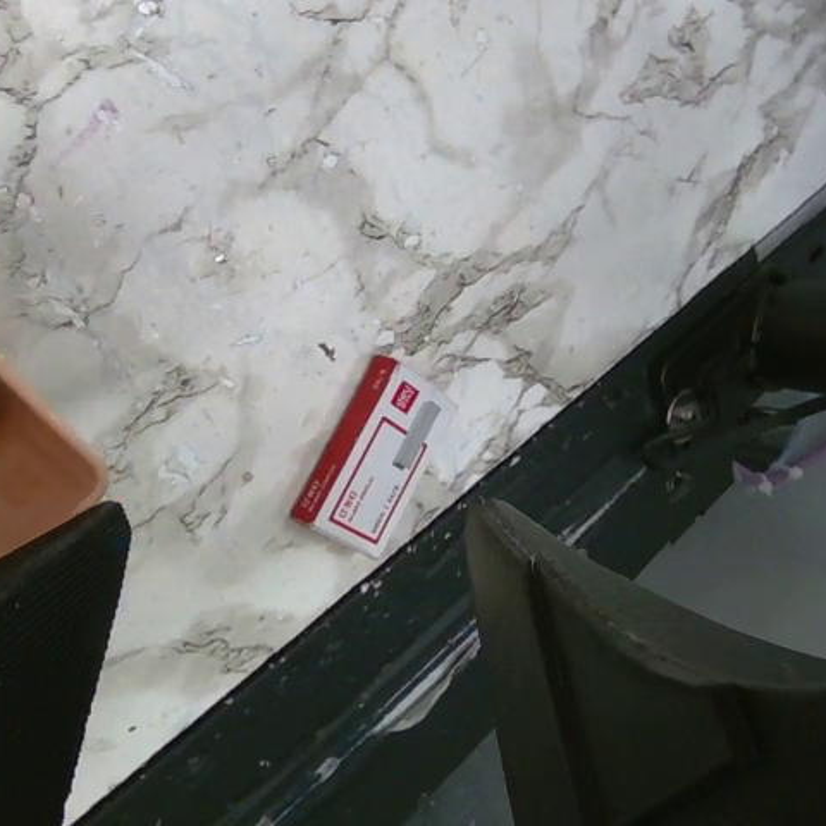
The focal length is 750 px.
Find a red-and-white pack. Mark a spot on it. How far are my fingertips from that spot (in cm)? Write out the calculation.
Where the fingertips would meet: at (293, 516), depth ≈ 14.9 cm
Red-and-white pack: at (351, 503), depth ≈ 27.2 cm
Ahead = object depth − fingertip depth = 27.2 − 14.9 = 12.3 cm
Right of the fingertips ≈ 1.5 cm
Down from the fingertips ≈ 1.1 cm
Total distance = √(ahead² + right² + down²) = √(12.3² + 1.5² + 1.1²) = 12.4 cm
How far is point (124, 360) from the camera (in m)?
0.229
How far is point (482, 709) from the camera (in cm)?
36.2
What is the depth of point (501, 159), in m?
0.296
